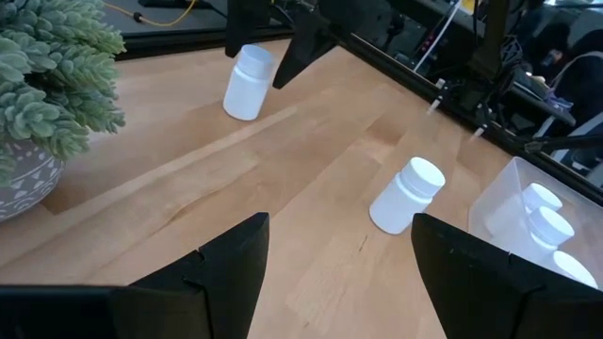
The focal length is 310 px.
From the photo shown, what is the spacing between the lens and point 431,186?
26.3cm

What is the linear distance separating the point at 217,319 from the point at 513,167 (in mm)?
375

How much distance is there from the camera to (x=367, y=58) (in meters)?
0.71

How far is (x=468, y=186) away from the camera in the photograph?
45.1cm

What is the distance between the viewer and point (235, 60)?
43.6cm

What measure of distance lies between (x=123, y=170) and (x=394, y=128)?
0.39 meters

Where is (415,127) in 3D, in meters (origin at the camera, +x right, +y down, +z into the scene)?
(0.194, -0.080, 0.535)

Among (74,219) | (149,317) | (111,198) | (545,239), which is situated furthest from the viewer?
(545,239)

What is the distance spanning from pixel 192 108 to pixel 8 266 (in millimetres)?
201

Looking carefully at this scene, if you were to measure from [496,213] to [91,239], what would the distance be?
35.7cm

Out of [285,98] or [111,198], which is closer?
[111,198]

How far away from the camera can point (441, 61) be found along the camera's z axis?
1003mm

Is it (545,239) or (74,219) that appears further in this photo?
(545,239)

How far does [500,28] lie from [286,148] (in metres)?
0.45

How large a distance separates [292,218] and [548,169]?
0.64 metres

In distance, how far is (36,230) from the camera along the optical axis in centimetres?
17.4

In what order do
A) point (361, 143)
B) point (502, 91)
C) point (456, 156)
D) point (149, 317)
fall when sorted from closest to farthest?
point (149, 317), point (361, 143), point (456, 156), point (502, 91)

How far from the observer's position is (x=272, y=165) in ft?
1.00

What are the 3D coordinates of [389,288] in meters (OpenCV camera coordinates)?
(0.070, 0.095, 0.250)

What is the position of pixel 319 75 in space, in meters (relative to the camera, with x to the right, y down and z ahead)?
(0.027, -0.168, 0.528)

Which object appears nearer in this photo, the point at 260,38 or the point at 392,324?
the point at 392,324

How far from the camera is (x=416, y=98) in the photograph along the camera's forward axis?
66.7 centimetres

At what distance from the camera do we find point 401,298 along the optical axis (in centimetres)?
24.7
